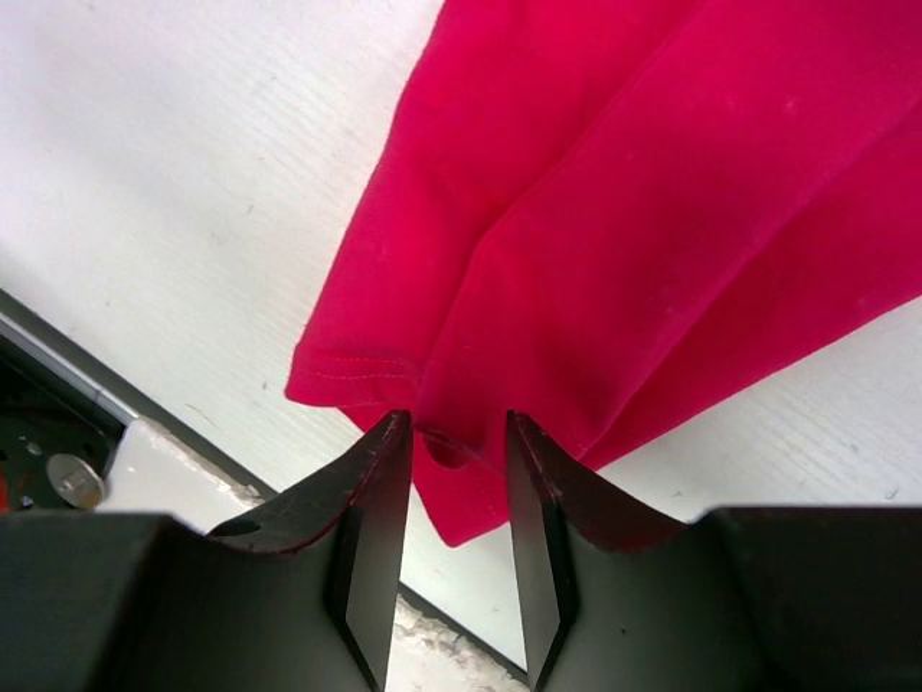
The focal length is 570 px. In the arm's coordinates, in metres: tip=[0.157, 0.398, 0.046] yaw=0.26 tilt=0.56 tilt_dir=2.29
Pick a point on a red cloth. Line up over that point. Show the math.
Red cloth: pixel (636, 202)
Going straight down, the gripper lands at: (475, 390)
Offset right in the image ≈ 0.040 m
Offset up in the image ≈ 0.054 m
Image right, in the arm's axes = (cos(yaw), sin(yaw)) = (cos(0.26), sin(0.26)) = (0.966, 0.257)
Image up, in the arm's axes = (-sin(yaw), cos(yaw)) = (-0.257, 0.966)
Move = offset right × image right + offset up × image up = 0.040 × (0.966, 0.257) + 0.054 × (-0.257, 0.966) = (0.025, 0.062) m
Goal = tip + move = (0.157, 0.398) + (0.025, 0.062) = (0.182, 0.460) m
Length of the move = √(0.025² + 0.062²) = 0.067 m
Lined up before moving (within 0.02 m)? 0.067 ≥ 0.02, so no
